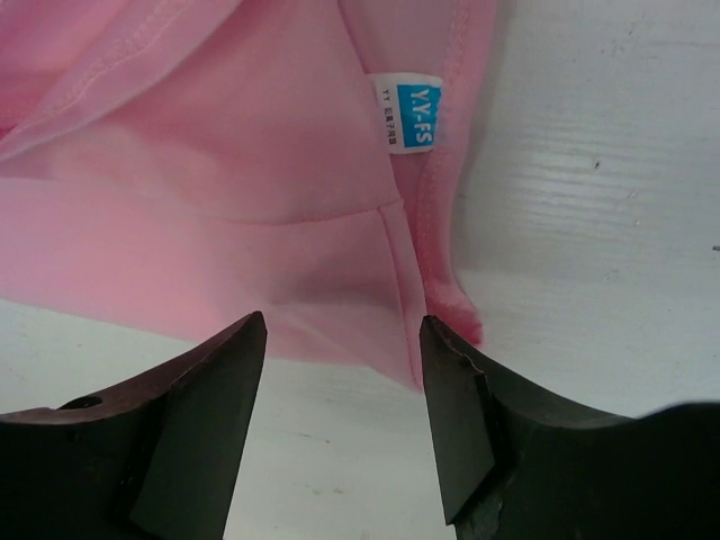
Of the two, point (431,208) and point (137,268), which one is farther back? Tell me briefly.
The more distant is point (137,268).
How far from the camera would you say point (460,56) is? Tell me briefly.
That's 130 mm.
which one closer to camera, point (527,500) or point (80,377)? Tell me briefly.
Point (527,500) is nearer.
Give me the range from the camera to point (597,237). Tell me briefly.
Depth: 152 mm.
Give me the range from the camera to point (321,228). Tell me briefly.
Close to 167 mm.
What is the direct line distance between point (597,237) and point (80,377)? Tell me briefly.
approx 293 mm
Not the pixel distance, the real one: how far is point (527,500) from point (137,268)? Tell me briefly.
That's roughly 193 mm.
